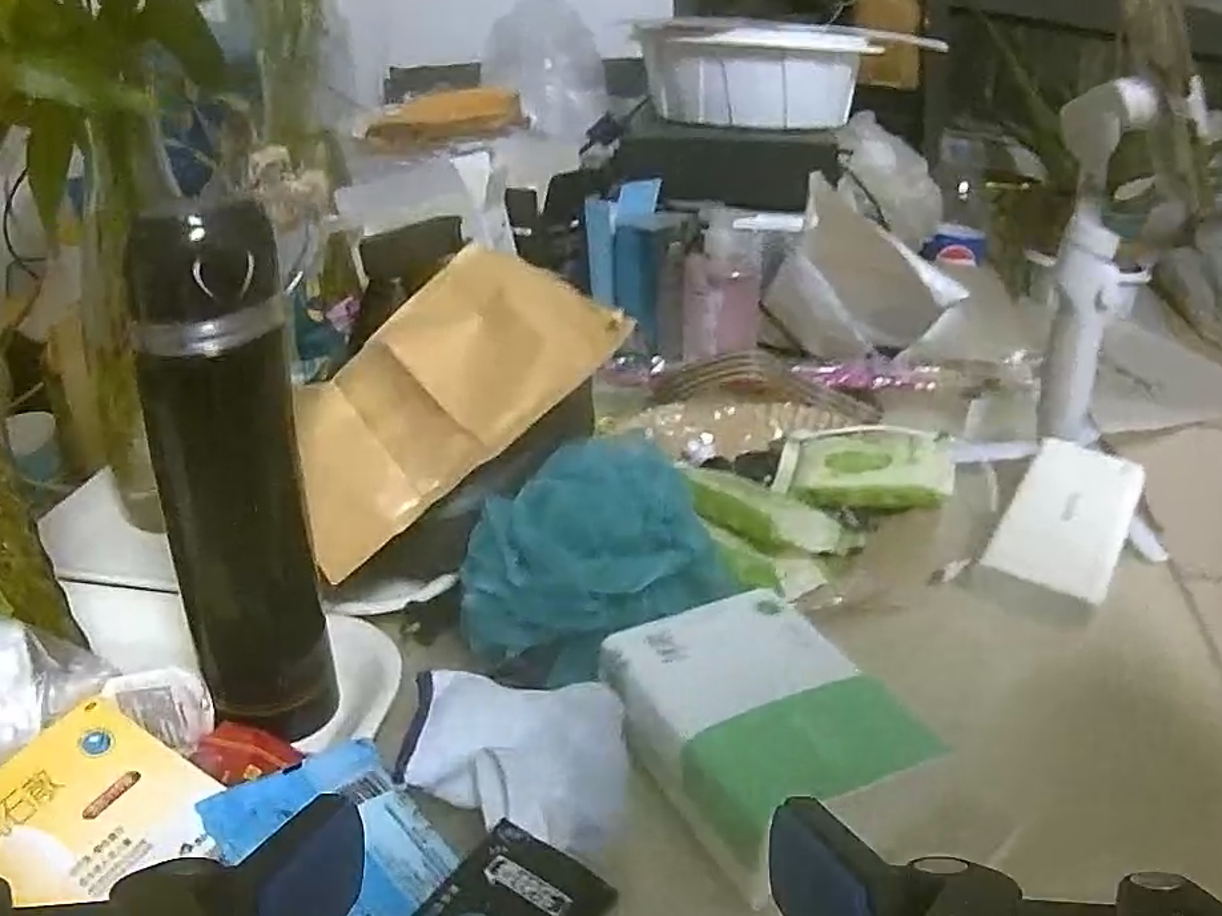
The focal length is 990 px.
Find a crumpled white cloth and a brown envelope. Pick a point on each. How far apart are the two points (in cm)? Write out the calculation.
Crumpled white cloth: at (525, 755), depth: about 37.3 cm
Brown envelope: at (445, 396), depth: about 51.3 cm
Difference across the image: about 17.2 cm
Depth difference = 51.3 - 37.3 = 14.0 cm
Distance = sqrt(difference across the image^2 + depth difference^2) = sqrt(17.2^2 + 14.0^2) = 22.2 cm
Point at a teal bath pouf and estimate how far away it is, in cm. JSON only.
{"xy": [591, 549], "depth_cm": 43.8}
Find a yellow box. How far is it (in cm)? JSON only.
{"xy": [72, 808], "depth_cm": 34.5}
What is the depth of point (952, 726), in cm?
44.6
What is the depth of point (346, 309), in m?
0.70
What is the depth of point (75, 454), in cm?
73.4
